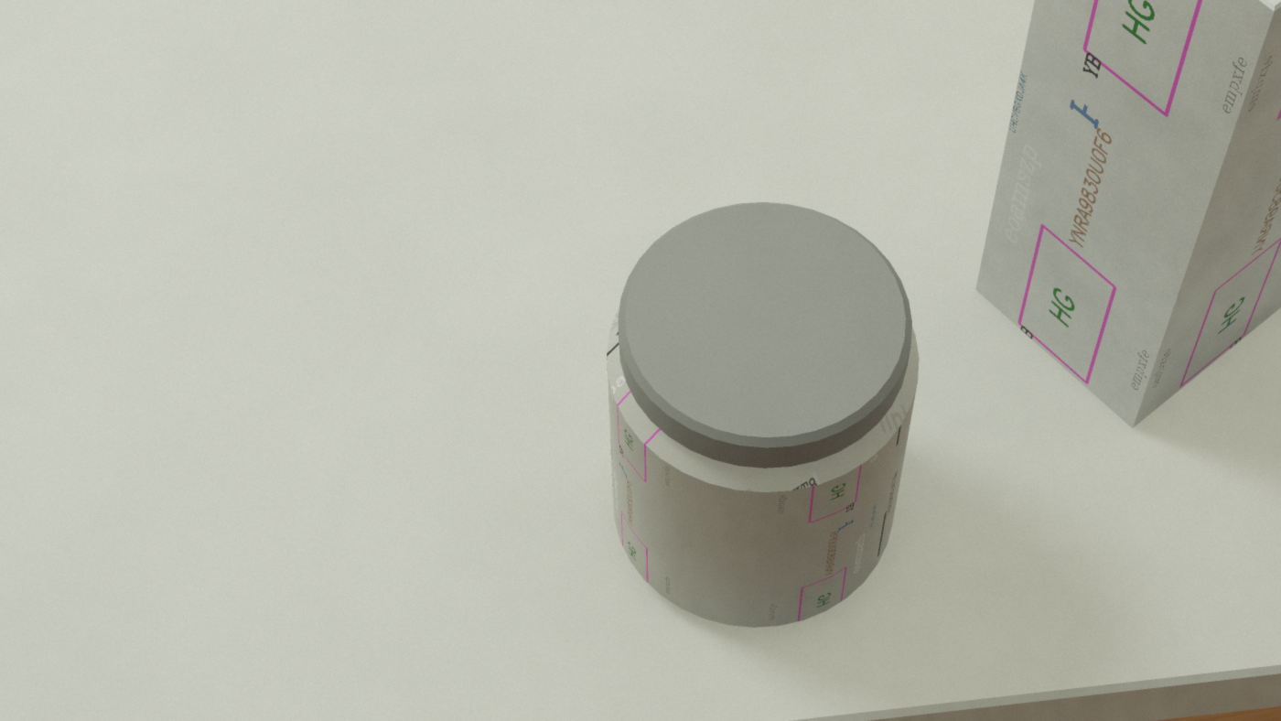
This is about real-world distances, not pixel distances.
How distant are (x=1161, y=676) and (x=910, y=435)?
110mm

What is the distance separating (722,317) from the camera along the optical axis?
0.618 metres

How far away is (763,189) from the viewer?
778mm

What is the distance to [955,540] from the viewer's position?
70.4 cm

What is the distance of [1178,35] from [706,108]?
0.239 metres

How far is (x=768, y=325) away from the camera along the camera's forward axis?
61.6cm

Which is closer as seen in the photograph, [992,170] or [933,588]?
[933,588]

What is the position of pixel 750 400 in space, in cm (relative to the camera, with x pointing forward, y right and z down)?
(60.4, 3.0, 1.1)

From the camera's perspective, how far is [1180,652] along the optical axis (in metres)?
0.683

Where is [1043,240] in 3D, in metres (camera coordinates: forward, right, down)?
(0.702, 0.126, -0.038)

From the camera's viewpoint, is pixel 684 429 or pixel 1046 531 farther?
pixel 1046 531

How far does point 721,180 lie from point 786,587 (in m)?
0.176

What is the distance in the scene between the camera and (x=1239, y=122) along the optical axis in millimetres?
593

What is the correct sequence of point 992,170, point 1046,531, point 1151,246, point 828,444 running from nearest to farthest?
point 828,444 → point 1151,246 → point 1046,531 → point 992,170

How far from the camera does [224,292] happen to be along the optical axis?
75.8 cm

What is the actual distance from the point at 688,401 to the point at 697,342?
19mm

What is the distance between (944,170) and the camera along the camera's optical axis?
0.782 metres
